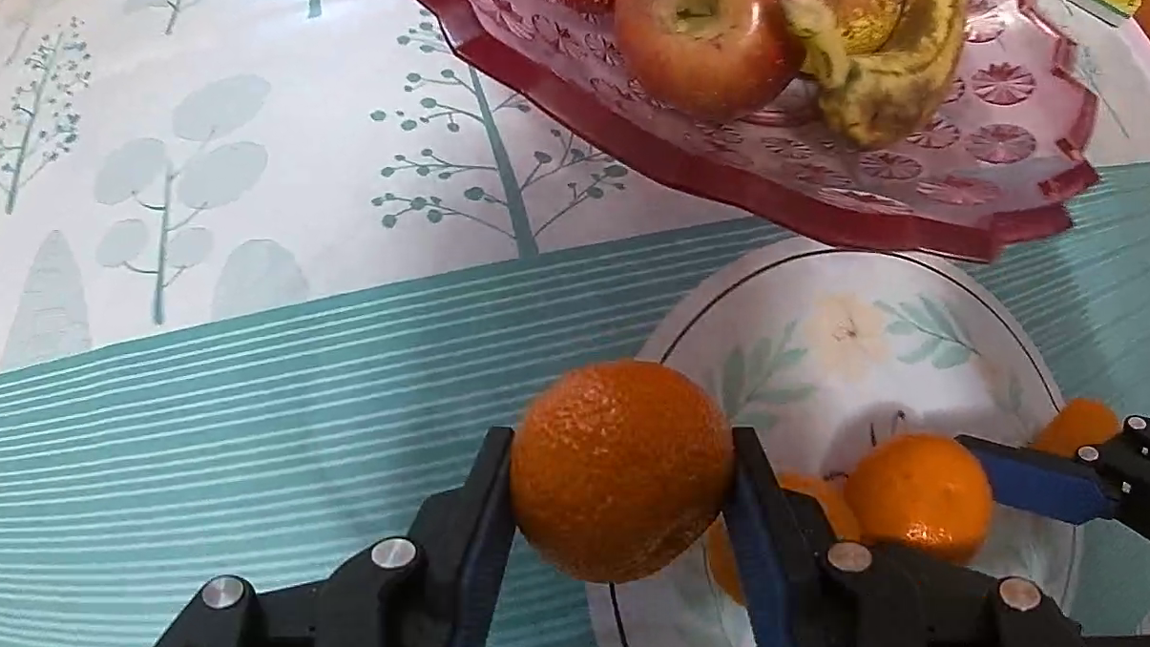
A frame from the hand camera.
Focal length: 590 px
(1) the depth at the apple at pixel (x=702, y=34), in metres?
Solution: 0.158
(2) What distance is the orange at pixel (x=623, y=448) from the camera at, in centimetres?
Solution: 9.3
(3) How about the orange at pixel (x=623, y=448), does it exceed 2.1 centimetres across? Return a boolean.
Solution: true
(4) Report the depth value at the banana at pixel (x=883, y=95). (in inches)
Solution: 6.4
